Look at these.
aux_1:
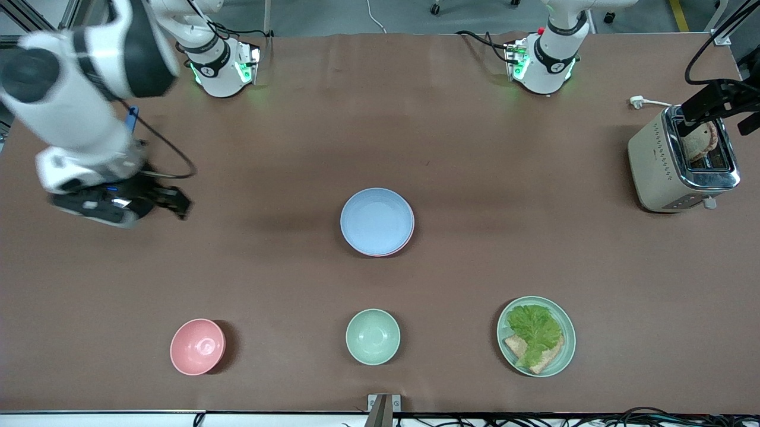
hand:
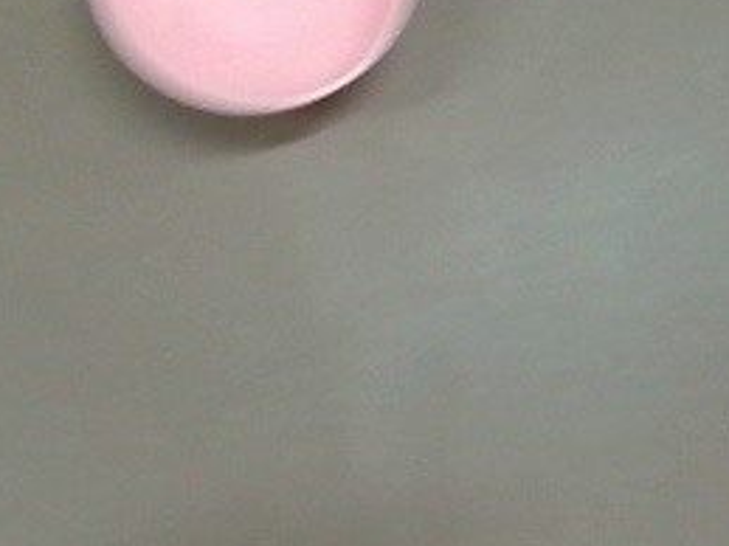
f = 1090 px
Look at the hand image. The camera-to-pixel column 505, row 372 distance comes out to 513 millimetres.
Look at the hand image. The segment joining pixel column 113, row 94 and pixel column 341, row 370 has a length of 167 millimetres.
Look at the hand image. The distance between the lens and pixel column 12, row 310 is 525 millimetres.
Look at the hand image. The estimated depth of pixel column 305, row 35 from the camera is 517 millimetres.
